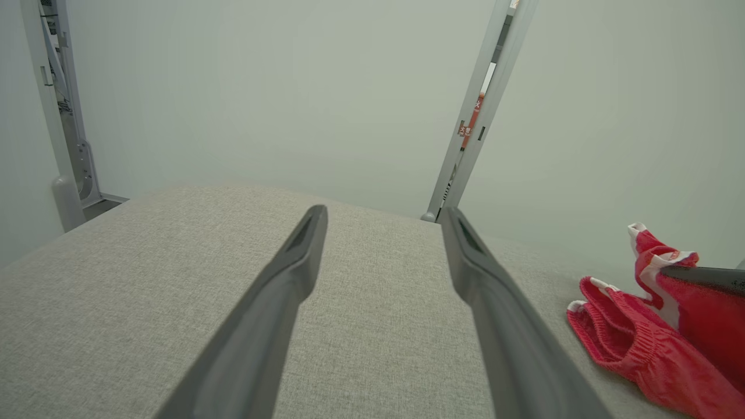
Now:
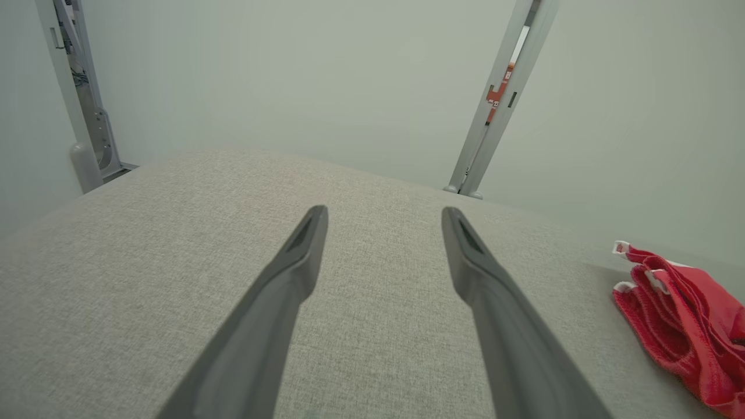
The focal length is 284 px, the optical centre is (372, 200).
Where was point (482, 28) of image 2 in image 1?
[450, 71]
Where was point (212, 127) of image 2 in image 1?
[196, 158]
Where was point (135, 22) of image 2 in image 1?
[124, 60]
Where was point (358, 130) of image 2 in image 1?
[339, 162]
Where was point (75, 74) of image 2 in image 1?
[58, 104]
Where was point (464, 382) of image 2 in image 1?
[430, 401]
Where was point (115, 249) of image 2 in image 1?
[104, 285]
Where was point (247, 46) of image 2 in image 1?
[232, 84]
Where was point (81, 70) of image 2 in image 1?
[63, 99]
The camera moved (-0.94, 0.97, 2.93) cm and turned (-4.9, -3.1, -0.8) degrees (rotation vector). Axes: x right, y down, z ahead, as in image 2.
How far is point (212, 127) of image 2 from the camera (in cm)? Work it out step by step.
Same point in image 1: (196, 158)
Lens distortion: small
Corrected for the turn = (196, 158) rotated by (4.9, 3.1, 0.8) degrees = (215, 132)
Parallax in y = 132 - 127 = 5 px, too small to triangulate
Depth by eye ≈ 74.8 cm
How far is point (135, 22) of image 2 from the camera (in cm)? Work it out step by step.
Same point in image 1: (124, 60)
Lens distortion: too large to triangulate
Depth by eye ≈ 63.7 cm
